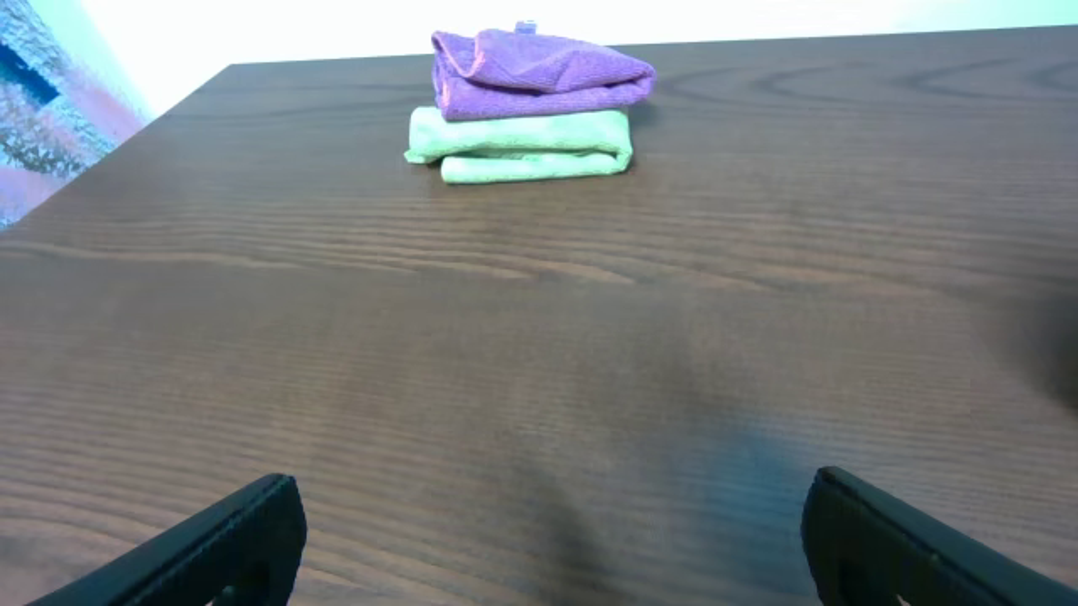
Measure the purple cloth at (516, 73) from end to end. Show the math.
True size ≈ 15.4 cm
Edges: (433, 77), (652, 69)
Apparent size = sqrt((652 - 433)^2 + (77 - 69)^2) = 219 px
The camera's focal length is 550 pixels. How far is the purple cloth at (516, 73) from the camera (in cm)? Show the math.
Depth = focal length * true size / apparent size = 550 * 15.4 / 219 = 38.7 cm
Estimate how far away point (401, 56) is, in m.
0.610
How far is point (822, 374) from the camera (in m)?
0.259
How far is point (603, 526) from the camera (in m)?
0.223
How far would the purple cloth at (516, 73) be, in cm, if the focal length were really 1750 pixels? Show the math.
Depth = focal length * true size / apparent size = 1750 * 15.4 / 219 = 123.1 cm
